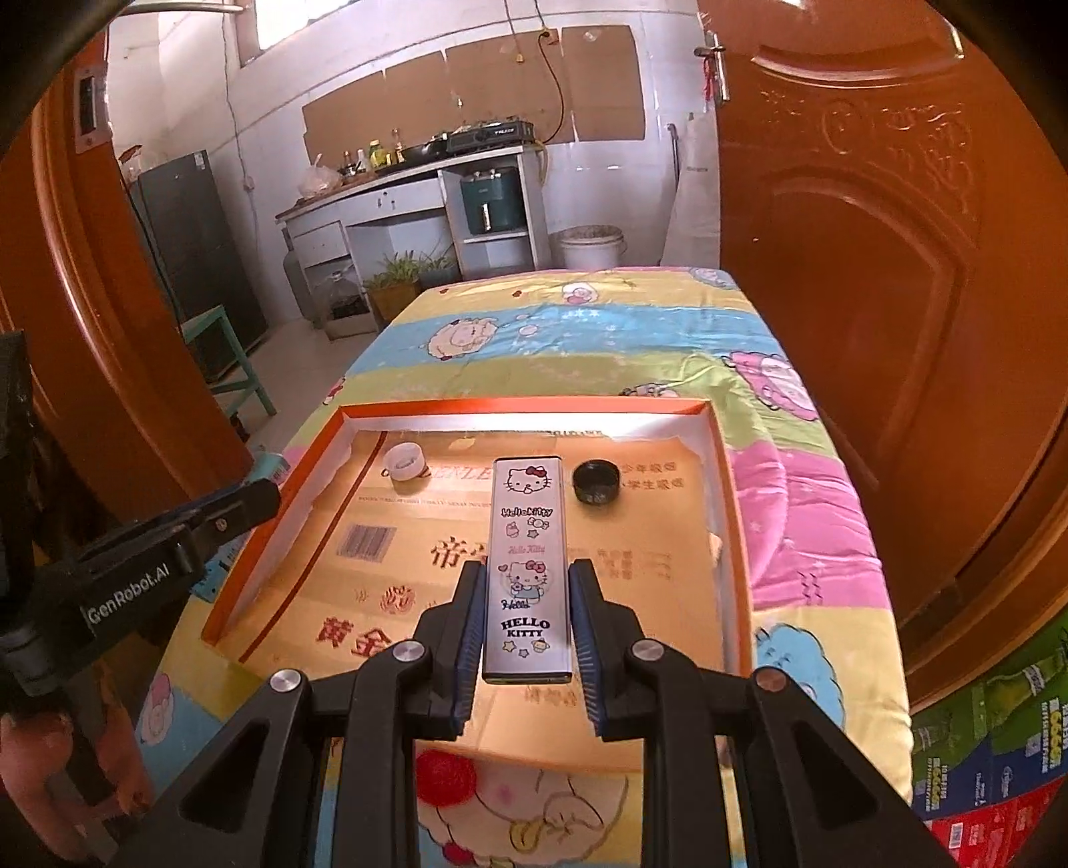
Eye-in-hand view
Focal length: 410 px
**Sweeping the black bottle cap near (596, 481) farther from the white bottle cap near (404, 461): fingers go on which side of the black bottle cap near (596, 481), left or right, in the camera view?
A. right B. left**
B

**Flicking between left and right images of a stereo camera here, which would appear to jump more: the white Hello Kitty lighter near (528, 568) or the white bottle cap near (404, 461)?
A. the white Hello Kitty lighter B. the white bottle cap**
A

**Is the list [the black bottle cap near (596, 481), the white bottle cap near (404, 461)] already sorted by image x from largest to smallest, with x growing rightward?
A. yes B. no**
A

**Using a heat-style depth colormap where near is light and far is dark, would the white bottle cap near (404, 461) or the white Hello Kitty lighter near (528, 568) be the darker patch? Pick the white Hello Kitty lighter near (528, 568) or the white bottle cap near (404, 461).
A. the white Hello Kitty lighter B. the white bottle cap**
B

